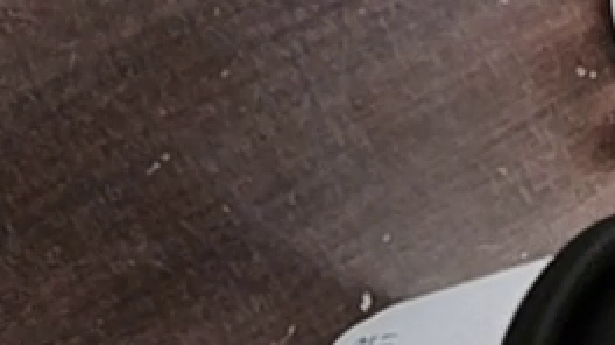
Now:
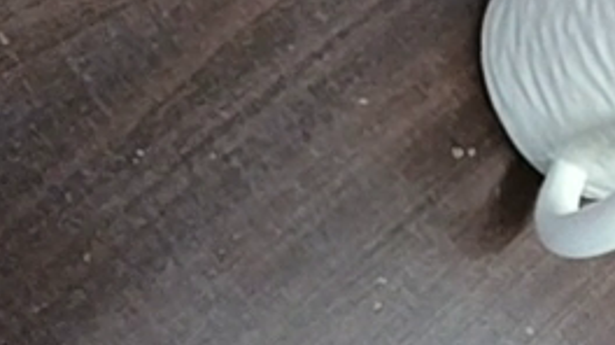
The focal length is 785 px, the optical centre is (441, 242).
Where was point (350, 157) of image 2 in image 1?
[487, 47]
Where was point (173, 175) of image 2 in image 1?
[322, 18]
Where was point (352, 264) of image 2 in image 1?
[477, 147]
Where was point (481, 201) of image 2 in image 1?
[597, 121]
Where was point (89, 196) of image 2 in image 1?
[238, 16]
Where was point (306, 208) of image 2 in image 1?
[442, 83]
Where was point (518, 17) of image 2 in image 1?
out of view
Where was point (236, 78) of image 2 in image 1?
out of view
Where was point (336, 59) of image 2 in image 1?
out of view
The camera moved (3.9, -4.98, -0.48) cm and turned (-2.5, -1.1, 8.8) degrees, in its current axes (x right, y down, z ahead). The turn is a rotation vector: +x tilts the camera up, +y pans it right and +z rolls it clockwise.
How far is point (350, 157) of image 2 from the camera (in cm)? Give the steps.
Same point in image 1: (487, 47)
Lens distortion: small
Corrected for the turn = (487, 47) rotated by (2.5, 1.1, -8.8) degrees = (469, 4)
Disparity in y = 4 - 157 = -153 px
Pixels from centre = 4 - 242 = -238 px
Depth = (focal length * move down - pixels from centre * move ahead) / disparity = (785 * (-4.98) - (-238) * (-0.48)) / (-153) = (-3909.3 - 114.24) / (-153) = -4023.54 / (-153) = 26.3 cm
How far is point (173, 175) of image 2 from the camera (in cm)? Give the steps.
Same point in image 1: (322, 18)
Lens distortion: too large to triangulate
Depth ≈ 22.5 cm
